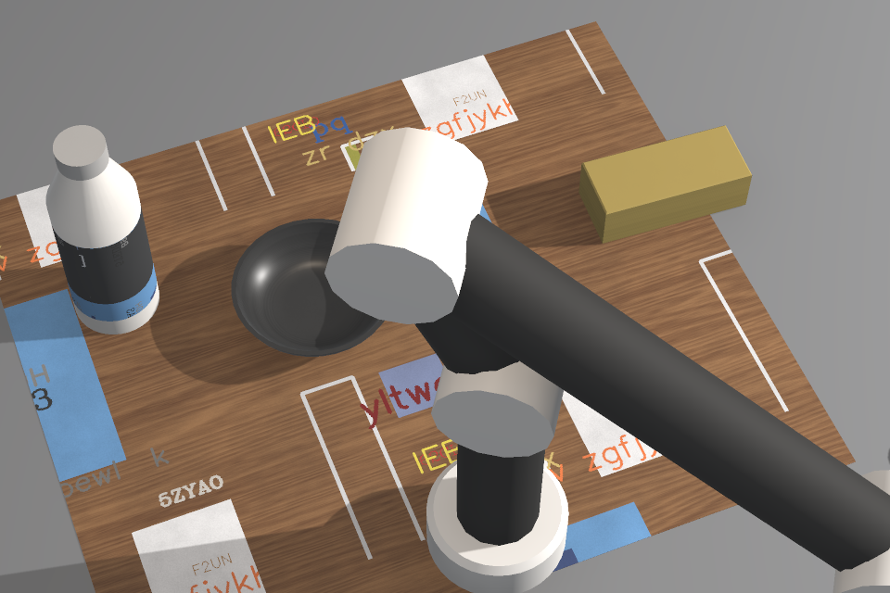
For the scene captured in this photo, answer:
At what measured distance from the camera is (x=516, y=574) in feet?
3.53

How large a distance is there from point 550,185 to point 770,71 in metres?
0.18

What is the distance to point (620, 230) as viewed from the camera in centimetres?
123.3

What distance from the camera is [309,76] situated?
51.94 inches

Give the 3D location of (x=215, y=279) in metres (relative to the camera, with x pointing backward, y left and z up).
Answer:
(-1.224, 0.146, 0.011)

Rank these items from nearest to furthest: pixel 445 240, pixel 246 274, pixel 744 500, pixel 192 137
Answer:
1. pixel 445 240
2. pixel 744 500
3. pixel 246 274
4. pixel 192 137

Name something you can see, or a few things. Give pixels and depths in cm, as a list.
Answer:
- bowl (297, 293): 121.3 cm
- bottle (101, 234): 111.4 cm

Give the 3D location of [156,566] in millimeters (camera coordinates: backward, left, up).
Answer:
(-1110, 167, -156)

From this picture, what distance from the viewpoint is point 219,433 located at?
1160 mm

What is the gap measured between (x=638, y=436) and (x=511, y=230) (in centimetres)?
33.8

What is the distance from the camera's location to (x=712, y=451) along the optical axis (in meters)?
0.93

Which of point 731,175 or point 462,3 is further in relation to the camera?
point 462,3

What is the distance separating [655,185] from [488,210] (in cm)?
11.2

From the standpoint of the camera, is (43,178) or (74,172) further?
(43,178)

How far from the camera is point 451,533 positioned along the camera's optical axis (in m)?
1.08

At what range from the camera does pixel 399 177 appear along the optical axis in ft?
2.83

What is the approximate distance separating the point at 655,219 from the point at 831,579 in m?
0.26

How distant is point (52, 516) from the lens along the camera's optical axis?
1128 millimetres
